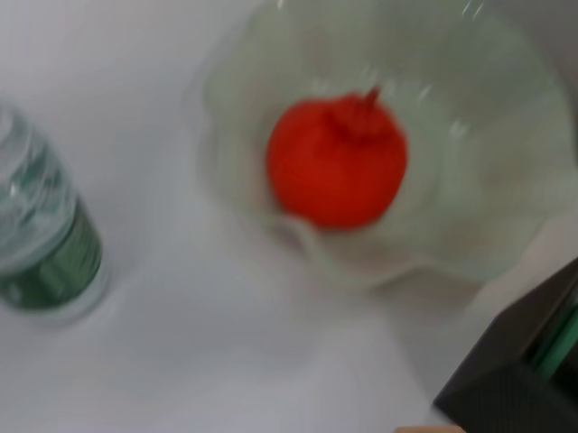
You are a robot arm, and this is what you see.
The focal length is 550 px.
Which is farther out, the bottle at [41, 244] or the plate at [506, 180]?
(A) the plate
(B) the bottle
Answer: A
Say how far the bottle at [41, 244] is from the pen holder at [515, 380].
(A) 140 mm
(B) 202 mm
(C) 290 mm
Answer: B
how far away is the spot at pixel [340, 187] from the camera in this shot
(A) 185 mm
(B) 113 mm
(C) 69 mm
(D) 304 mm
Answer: D
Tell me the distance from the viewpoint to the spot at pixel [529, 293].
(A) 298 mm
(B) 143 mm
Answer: A
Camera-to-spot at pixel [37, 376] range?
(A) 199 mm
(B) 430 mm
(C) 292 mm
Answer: C
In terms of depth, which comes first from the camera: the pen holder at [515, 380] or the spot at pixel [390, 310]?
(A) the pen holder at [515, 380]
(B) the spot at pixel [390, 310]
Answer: A
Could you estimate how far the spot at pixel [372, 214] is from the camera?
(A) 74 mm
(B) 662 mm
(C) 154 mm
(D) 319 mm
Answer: D
